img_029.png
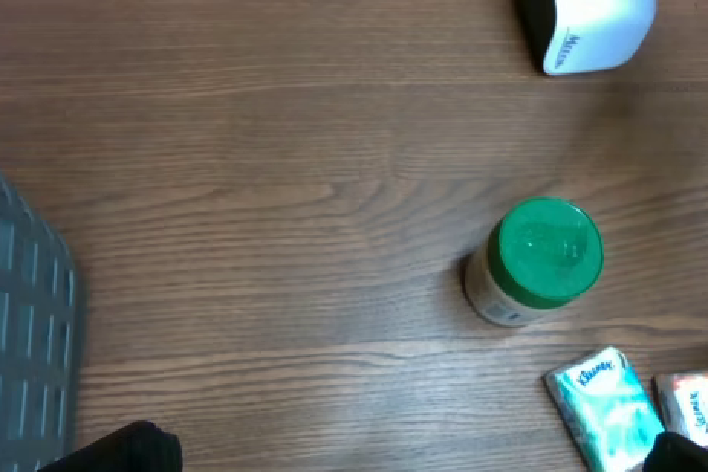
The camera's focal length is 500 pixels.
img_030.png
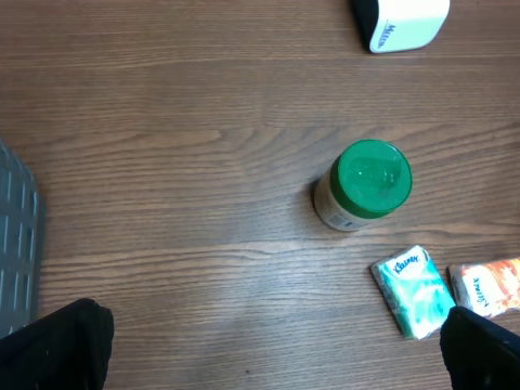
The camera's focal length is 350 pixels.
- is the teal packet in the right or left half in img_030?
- Right.
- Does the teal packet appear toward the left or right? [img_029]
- Right.
